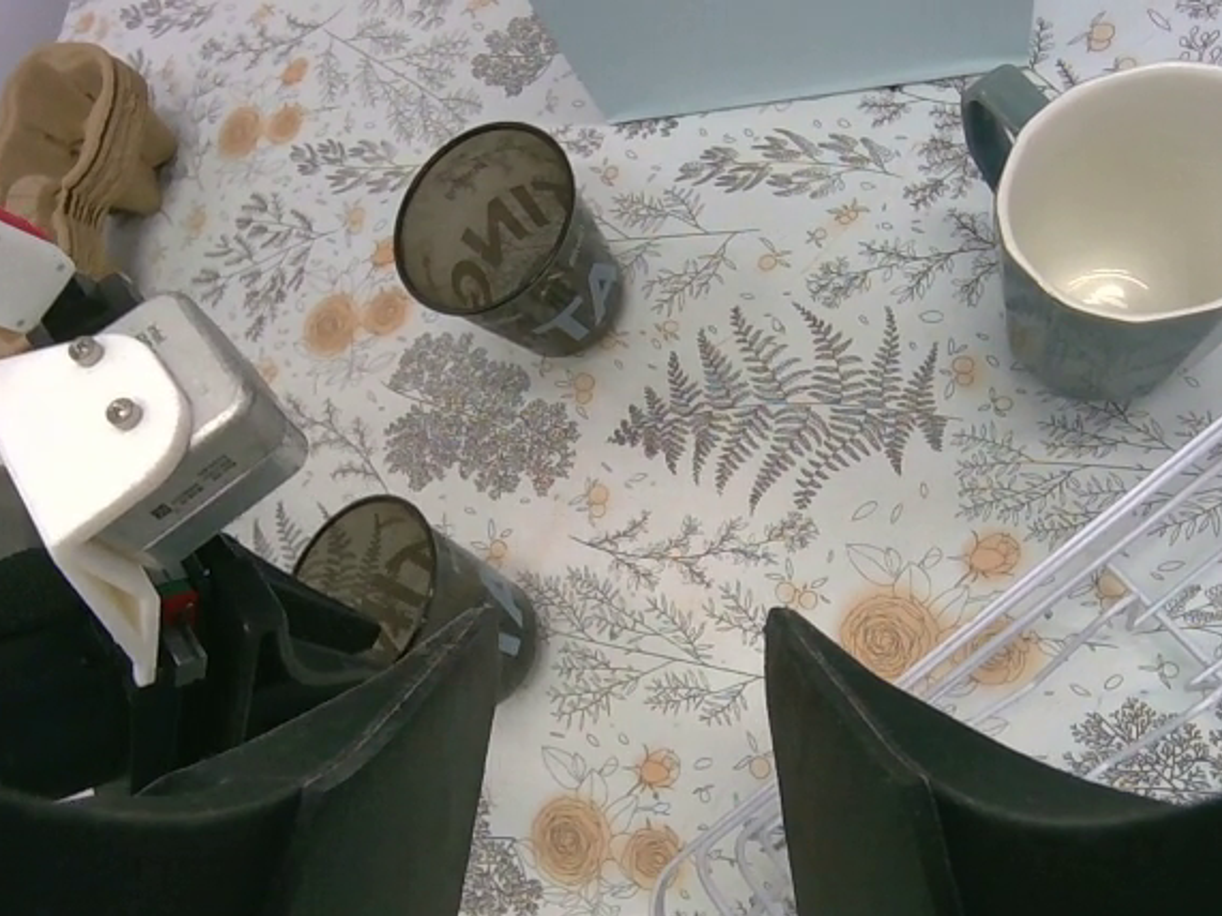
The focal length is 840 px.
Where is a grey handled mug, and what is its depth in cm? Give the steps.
Pixel: (1156, 191)
Edge pixels: (1139, 70), (1147, 391)
Apparent span = sqrt((1147 - 1139)^2 + (391 - 70)^2) = 321 px
Physical span ≈ 10.5 cm
Distance = focal length * physical span / apparent span = 840 * 10.5 / 321 = 27.5 cm
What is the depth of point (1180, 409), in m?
0.33
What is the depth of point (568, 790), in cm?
39.6
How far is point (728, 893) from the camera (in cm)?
36.1
